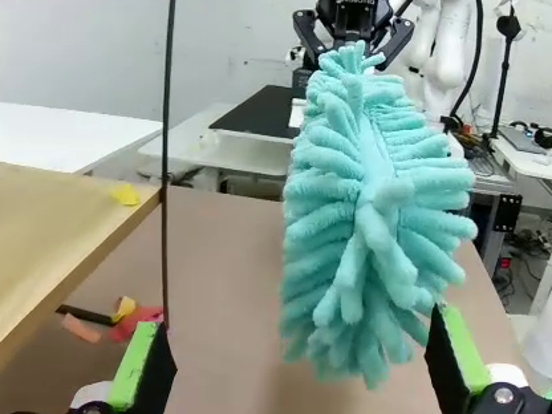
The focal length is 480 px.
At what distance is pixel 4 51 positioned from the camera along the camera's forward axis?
5.159 ft

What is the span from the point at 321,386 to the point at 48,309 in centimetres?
26.9

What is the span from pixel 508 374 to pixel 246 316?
1.396ft

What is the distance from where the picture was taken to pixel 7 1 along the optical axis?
1510 millimetres

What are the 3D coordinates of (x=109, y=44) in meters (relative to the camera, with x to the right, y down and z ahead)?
(-0.885, -0.858, 2.354)

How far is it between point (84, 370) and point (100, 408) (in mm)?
347

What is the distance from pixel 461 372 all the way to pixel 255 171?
1650 mm

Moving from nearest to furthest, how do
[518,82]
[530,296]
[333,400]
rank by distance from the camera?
[333,400] < [530,296] < [518,82]

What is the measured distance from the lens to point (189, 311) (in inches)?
20.16

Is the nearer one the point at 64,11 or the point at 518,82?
the point at 64,11

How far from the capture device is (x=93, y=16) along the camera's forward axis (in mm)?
2144

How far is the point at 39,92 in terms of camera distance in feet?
6.077

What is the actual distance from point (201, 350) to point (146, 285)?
0.129m

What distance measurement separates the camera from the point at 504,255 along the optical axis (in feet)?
8.150

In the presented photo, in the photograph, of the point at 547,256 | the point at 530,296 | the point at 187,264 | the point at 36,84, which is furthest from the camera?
the point at 547,256

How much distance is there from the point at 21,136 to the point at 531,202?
11.063ft

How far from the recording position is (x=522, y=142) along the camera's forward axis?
6.413 ft

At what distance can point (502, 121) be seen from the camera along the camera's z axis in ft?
9.619

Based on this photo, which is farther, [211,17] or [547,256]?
[211,17]

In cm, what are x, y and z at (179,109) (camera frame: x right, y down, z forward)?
(-67.6, -68.3, 329.4)

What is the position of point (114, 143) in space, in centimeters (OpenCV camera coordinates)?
(-38.4, -14.8, 109.8)

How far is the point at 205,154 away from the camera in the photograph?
1808 mm
